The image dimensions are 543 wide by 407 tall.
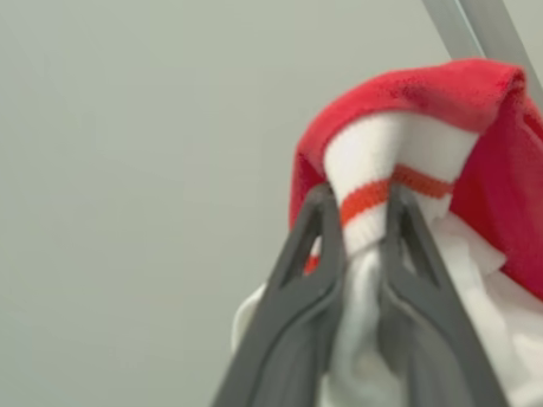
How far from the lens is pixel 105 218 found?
0.537 meters

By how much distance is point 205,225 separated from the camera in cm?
55.1

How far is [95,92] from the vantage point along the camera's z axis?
0.509m

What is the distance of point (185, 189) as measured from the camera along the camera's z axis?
0.541 meters

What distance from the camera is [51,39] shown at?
19.45 inches

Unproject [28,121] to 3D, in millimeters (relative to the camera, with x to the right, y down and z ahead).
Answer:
(-204, -70, 508)

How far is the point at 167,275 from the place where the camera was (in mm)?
558

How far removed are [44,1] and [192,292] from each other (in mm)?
286

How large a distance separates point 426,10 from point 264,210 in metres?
0.246

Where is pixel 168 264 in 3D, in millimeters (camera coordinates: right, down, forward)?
(-94, 56, 555)

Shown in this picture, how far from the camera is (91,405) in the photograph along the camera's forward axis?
578mm

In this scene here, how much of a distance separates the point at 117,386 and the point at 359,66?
0.381 m

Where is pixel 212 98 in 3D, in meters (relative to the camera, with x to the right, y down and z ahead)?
(-0.052, -0.095, 0.524)

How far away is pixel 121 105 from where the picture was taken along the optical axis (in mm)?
515

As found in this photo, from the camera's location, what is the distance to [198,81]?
51.9 centimetres

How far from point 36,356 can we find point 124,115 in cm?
23.7

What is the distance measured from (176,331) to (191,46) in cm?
26.8

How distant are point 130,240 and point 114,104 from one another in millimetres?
124
